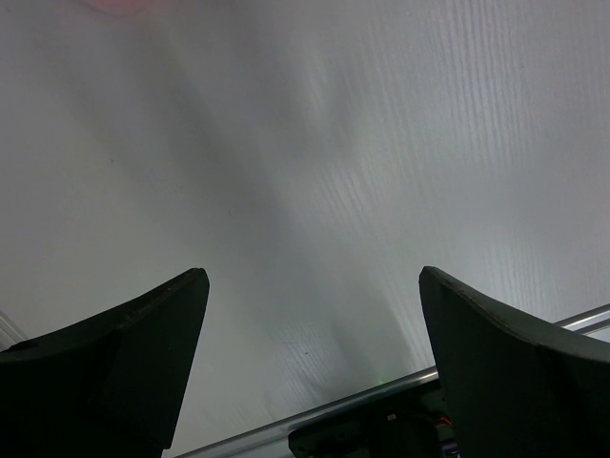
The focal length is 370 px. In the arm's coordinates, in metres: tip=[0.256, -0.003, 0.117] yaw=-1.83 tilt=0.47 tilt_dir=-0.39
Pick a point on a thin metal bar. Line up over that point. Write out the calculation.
Thin metal bar: pixel (268, 441)
Going straight down, the gripper lands at: (303, 196)
Offset right in the picture ~ -0.037 m
Offset up in the picture ~ -0.244 m
Picture right, in the arm's axes = (cos(yaw), sin(yaw)) = (cos(-1.83), sin(-1.83)) = (-0.256, -0.967)
Picture up, in the arm's axes = (-sin(yaw), cos(yaw)) = (0.967, -0.256)
Move = offset right * picture right + offset up * picture up = -0.037 * (-0.256, -0.967) + (-0.244) * (0.967, -0.256) = (-0.226, 0.098) m
New position = tip + move = (0.256, -0.003) + (-0.226, 0.098) = (0.030, 0.095) m
Length of the move = sqrt((-0.226)**2 + 0.098**2) = 0.246 m
Lined up already (within 0.02 m)? 0.246 >= 0.02, so no
